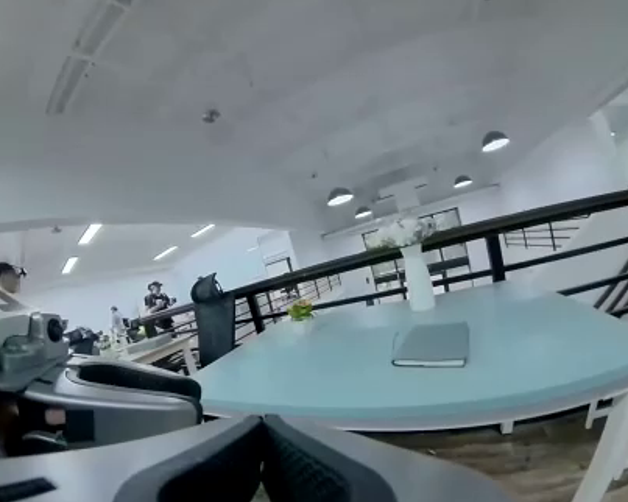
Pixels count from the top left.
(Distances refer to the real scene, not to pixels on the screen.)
[request] Find the distance between pixel (186,86) and pixel (242,130).
[reply] Estimated: 4.1 ft.
[request] What's the depth of pixel (64,211) in this frame?
[reply] It's about 5.6 ft away.
[request] Locate the notebook and estimate the distance from the camera (feet).
[reply] (430,346), 1.7 ft
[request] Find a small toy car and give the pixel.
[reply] The camera can't see the small toy car from here.
